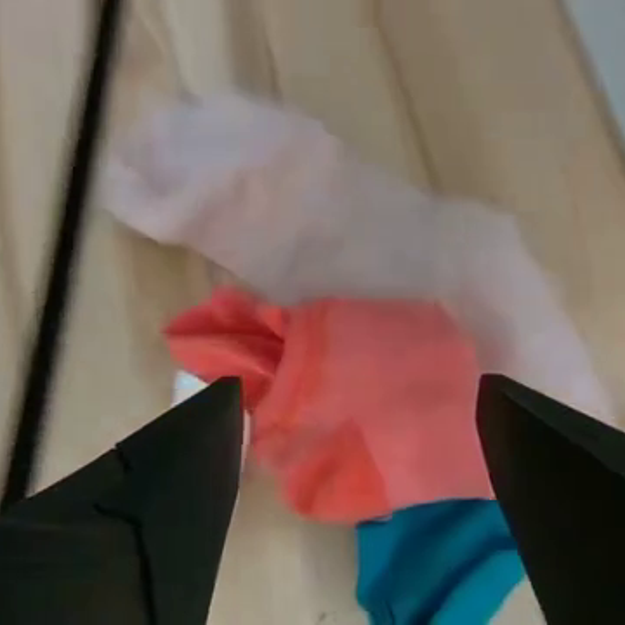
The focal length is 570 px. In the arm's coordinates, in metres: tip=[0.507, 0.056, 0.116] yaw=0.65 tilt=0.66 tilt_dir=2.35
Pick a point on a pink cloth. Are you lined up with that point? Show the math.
Pink cloth: pixel (374, 417)
Where the gripper would land if lowered vertically: (374, 443)
Gap right in the image ~ 0.001 m
Gap up in the image ~ 0.009 m
Image right, in the arm's axes = (cos(yaw), sin(yaw)) = (cos(0.65), sin(0.65)) = (0.796, 0.605)
Image up, in the arm's axes = (-sin(yaw), cos(yaw)) = (-0.605, 0.796)
Move = gap right * image right + gap up * image up = 0.001 * (0.796, 0.605) + 0.009 * (-0.605, 0.796) = (-0.005, 0.008) m
Goal = tip + move = (0.507, 0.056) + (-0.005, 0.008) = (0.502, 0.064) m
Distance to move = sqrt((-0.005)**2 + 0.008**2) = 0.009 m
Lined up (within 0.02 m)? 0.009 < 0.02, so yes
